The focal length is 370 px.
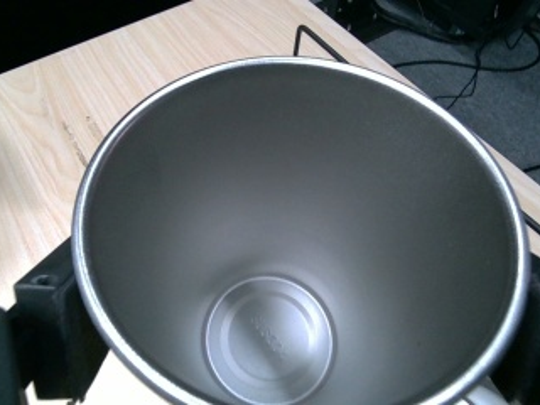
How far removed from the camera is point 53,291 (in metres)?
0.061

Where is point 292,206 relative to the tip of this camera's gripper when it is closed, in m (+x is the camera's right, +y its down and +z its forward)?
(0.006, -0.005, 0.005)

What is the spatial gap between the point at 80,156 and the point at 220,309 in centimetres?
28.6

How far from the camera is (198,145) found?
93 millimetres

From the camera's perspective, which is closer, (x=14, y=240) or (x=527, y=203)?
(x=14, y=240)

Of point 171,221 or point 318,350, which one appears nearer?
point 171,221

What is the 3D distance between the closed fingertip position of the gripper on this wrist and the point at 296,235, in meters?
0.016

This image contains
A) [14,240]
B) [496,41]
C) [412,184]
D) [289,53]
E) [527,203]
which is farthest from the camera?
[496,41]

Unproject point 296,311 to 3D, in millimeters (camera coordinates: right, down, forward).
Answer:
(9, 38, 129)

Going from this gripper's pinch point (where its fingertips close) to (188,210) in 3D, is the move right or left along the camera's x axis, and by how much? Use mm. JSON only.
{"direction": "left", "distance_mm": 24}

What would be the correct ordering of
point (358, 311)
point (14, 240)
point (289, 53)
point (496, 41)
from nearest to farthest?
point (358, 311) → point (14, 240) → point (289, 53) → point (496, 41)

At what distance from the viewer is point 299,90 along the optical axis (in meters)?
0.091

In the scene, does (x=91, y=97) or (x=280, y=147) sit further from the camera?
(x=91, y=97)

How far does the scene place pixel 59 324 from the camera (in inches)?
2.49

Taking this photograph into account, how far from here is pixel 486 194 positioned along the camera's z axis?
0.255 ft

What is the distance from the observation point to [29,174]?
0.330 m

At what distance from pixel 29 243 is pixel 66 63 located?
0.226 metres

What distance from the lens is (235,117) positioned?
0.093m

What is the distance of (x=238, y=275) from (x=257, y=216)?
2.5 cm

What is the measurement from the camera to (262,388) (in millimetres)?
109

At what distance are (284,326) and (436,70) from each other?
1.515 metres

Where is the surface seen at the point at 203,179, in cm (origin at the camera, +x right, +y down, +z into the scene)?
(-1.8, -0.6, 9.9)

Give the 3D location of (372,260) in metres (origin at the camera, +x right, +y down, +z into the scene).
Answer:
(0.029, 0.017, 0.107)

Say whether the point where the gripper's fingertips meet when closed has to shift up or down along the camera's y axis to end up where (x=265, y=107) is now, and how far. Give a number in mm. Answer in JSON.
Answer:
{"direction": "up", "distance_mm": 31}

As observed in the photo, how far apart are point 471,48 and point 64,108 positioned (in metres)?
1.568

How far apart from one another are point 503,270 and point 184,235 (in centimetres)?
7.5

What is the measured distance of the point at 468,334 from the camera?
0.073 meters
